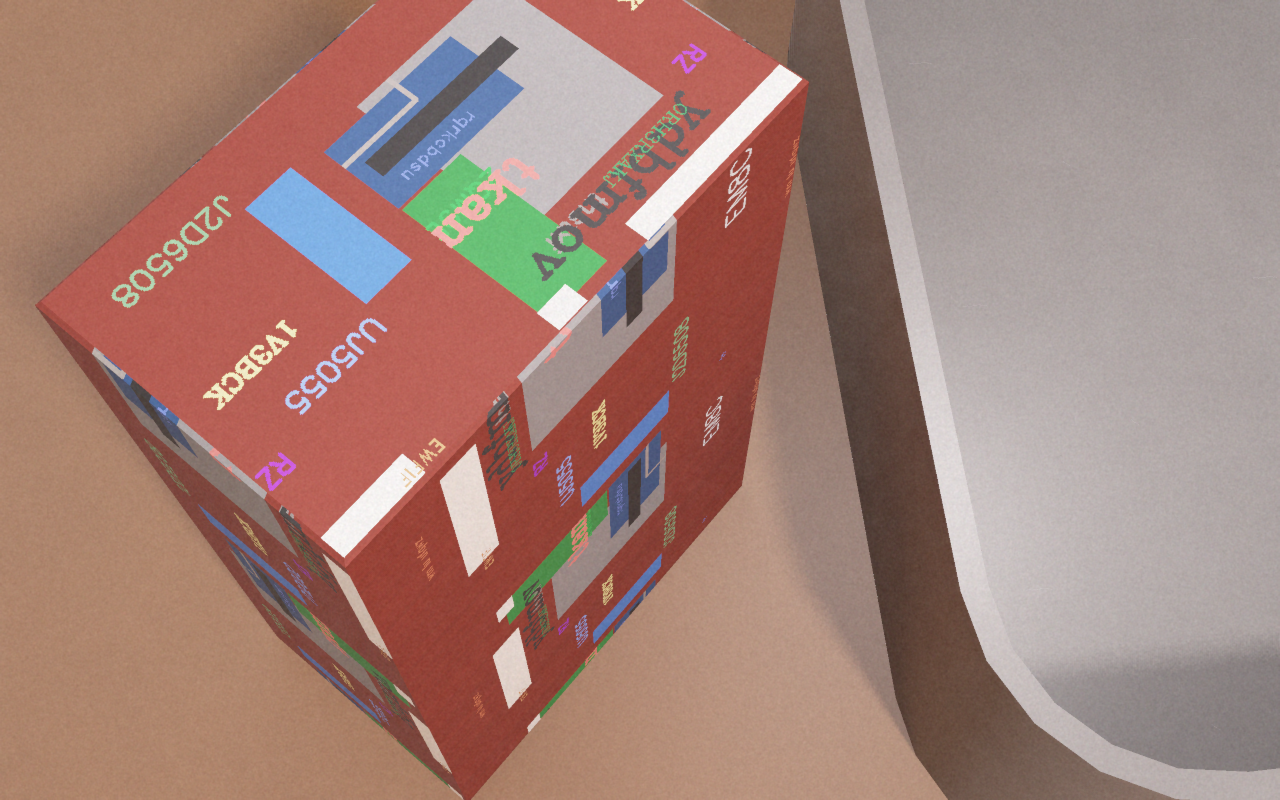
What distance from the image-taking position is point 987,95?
1.379ft

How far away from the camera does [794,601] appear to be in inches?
14.36

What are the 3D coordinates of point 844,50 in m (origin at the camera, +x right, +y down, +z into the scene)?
(0.044, -0.075, 0.340)

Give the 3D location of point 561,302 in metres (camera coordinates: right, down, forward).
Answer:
(-0.011, -0.013, 0.214)

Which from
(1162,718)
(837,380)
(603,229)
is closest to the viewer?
(603,229)

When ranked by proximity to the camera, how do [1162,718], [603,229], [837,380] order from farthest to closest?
[837,380] > [1162,718] > [603,229]

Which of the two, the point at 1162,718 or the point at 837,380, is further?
the point at 837,380

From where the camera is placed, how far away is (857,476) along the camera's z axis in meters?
0.38

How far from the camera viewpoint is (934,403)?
11.81 inches

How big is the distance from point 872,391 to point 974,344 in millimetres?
54

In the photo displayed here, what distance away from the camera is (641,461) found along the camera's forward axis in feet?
0.94

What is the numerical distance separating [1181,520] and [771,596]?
9.8cm

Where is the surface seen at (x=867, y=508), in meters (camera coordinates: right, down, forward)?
(0.053, 0.025, 0.366)

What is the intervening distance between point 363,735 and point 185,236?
165 millimetres

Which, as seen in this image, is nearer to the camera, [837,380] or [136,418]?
[136,418]

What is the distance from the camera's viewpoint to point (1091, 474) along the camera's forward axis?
37.5 cm

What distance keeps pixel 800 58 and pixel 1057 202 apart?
0.251 ft

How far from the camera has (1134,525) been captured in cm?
37.0

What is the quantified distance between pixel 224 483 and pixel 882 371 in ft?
0.52

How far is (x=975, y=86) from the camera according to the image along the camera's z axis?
1.383 feet

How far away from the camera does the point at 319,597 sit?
24.3cm

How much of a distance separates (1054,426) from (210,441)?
0.768 feet
